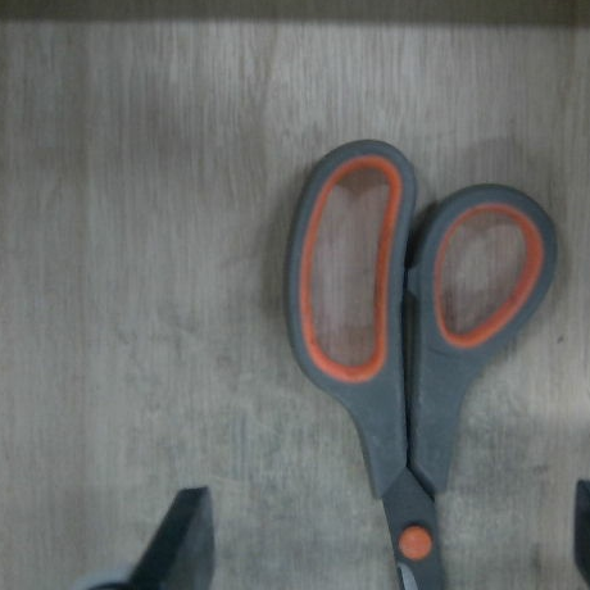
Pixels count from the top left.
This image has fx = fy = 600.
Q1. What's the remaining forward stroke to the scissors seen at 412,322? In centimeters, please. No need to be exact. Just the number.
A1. 2

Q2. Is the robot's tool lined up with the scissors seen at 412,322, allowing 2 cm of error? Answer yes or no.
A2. no

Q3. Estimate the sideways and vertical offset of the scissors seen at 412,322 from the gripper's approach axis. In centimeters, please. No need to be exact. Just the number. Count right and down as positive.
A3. 1, -4

